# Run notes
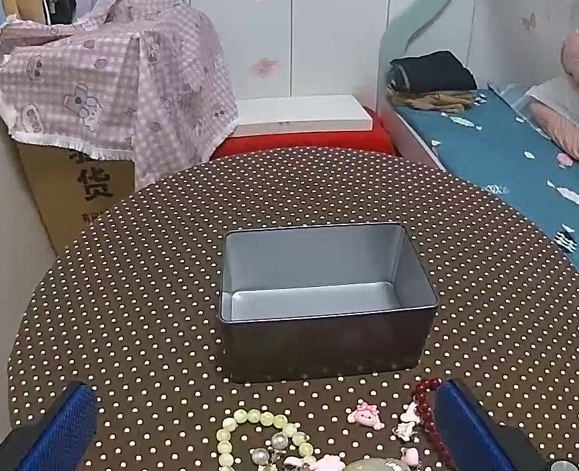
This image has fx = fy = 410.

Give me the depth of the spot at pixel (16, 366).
Roughly 0.292 m from the viewpoint.
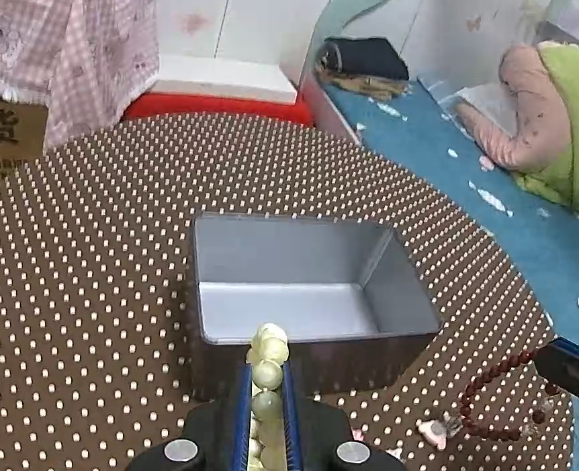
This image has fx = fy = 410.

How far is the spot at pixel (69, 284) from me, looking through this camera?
Its depth is about 0.271 m.
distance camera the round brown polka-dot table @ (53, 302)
0.256 m from the camera.
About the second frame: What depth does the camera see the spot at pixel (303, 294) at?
Maybe 0.317 m.
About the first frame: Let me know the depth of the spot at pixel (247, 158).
Approximately 0.573 m.
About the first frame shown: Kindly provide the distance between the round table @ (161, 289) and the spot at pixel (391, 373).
My estimate is 0.219 m.
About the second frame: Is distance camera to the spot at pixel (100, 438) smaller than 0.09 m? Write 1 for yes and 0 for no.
0
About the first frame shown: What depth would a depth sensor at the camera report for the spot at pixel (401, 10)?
Maybe 1.541 m.
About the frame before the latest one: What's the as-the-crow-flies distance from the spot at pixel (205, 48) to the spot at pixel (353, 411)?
approx 1.373 m
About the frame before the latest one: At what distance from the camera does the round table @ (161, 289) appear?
Somewhere near 0.373 m.
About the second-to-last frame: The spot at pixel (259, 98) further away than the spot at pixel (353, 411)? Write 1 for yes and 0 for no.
1
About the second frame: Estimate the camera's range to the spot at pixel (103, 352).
Roughly 0.241 m.
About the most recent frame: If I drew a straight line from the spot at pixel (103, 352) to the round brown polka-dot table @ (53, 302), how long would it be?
About 0.057 m apart.
